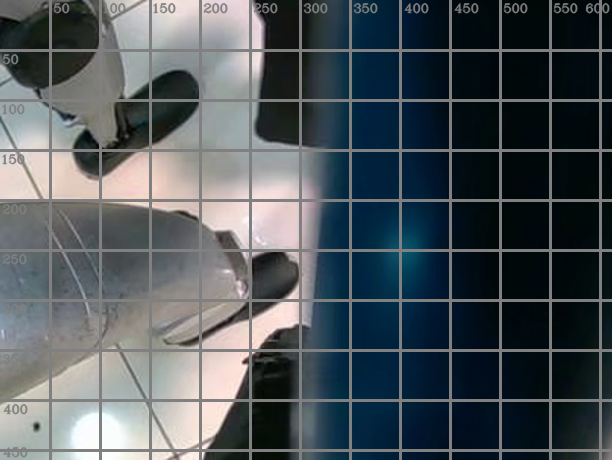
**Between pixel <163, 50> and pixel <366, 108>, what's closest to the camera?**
Pixel <366, 108>.

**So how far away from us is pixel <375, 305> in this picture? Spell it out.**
Eight centimetres.

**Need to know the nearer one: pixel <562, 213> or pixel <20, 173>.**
Pixel <562, 213>.

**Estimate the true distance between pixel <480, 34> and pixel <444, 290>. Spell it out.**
Four centimetres.

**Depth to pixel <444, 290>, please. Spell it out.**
Eight centimetres.

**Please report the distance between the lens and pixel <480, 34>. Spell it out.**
Ten centimetres.

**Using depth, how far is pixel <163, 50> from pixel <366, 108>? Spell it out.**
Seventy centimetres.

